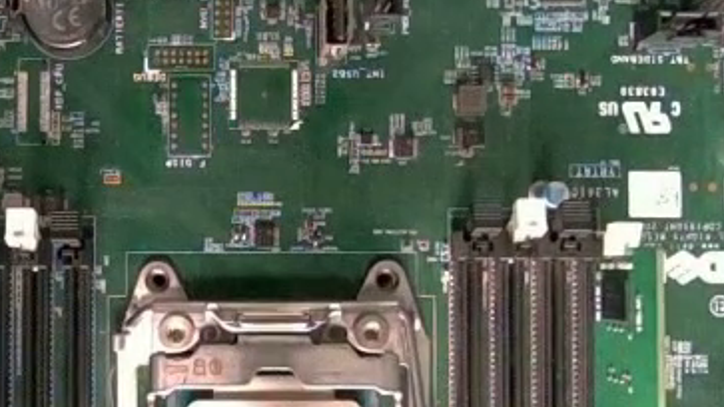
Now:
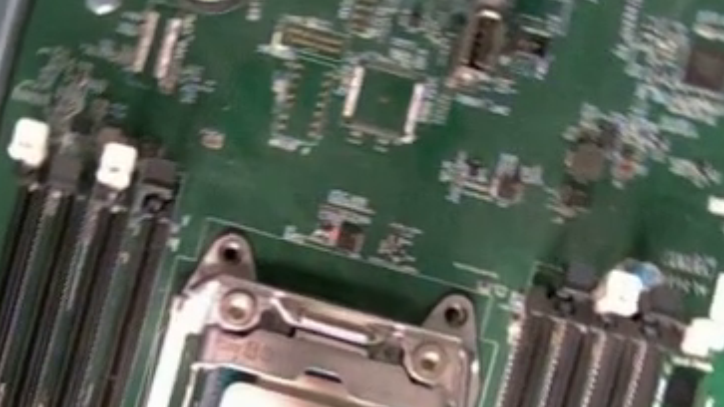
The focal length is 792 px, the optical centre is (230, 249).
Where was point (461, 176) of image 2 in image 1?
[357, 146]
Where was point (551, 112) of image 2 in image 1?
[425, 63]
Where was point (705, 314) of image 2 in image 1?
[622, 214]
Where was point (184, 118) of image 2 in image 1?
[80, 164]
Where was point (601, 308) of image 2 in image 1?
[518, 237]
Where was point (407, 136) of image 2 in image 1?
[295, 123]
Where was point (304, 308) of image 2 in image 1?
[239, 313]
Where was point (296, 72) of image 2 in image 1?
[173, 91]
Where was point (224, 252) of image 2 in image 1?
[152, 280]
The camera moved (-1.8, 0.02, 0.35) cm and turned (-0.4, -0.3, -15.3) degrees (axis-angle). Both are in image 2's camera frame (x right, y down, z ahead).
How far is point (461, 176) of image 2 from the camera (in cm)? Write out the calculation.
Same point in image 1: (357, 146)
Lens distortion: small
With the camera's turn undone = (357, 146) rotated by (0.4, 0.3, 15.3) degrees = (385, 178)
Shift in x = 385 - 461 = -76 px
Pixels from centre = 385 - 230 = 155 px
Depth = (focal length × move right - pixels from centre × move ahead) / shift = (792 × (-1.8) - 155 × 0.35) / (-76) = (-1425.6 - 54.25) / (-76) = -1479.85 / (-76) = 19.5 cm
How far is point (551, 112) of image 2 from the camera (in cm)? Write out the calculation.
Same point in image 1: (425, 63)
Lens distortion: small
With the camera's turn undone = (425, 63) rotated by (0.4, 0.3, 15.3) degrees = (473, 116)
Shift in x = 473 - 551 = -78 px
Pixels from centre = 473 - 230 = 243 px
Depth = (focal length × move right - pixels from centre × move ahead) / shift = (792 × (-1.8) - 243 × 0.35) / (-78) = (-1425.6 - 85.05) / (-78) = -1510.65 / (-78) = 19.4 cm
